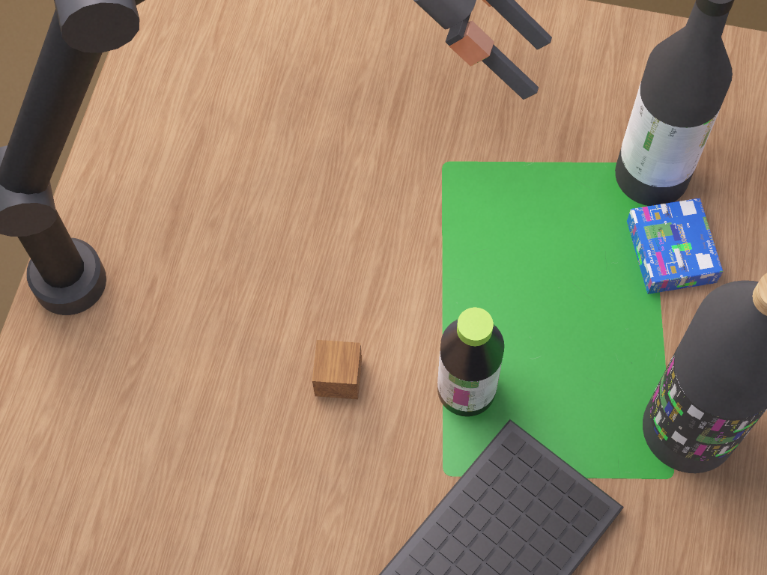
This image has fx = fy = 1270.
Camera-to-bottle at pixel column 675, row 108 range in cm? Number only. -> 112.6
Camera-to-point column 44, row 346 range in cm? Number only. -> 123.2
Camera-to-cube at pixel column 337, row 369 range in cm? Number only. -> 117.4
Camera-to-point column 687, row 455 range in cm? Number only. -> 112.9
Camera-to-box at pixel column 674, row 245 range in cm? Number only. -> 123.8
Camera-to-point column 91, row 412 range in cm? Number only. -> 120.4
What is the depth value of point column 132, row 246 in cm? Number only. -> 127.7
